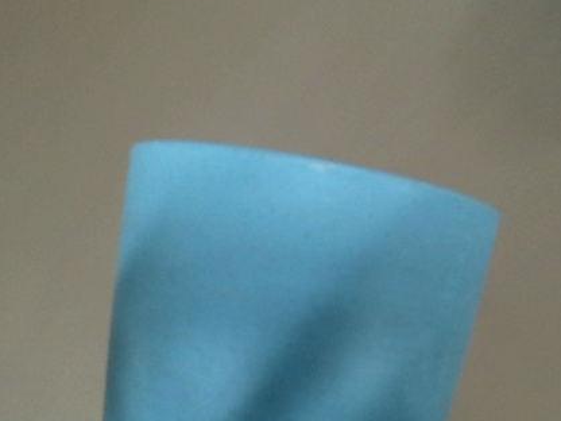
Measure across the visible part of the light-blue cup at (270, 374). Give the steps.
Actual size ≈ 7.2 cm
Opposite edges: (109, 355), (452, 397)
Size in pixels = sqrt((452 - 109)^2 + (397 - 355)^2) = 346 px
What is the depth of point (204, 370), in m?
0.093
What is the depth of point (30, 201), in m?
0.462
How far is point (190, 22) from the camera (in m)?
0.368
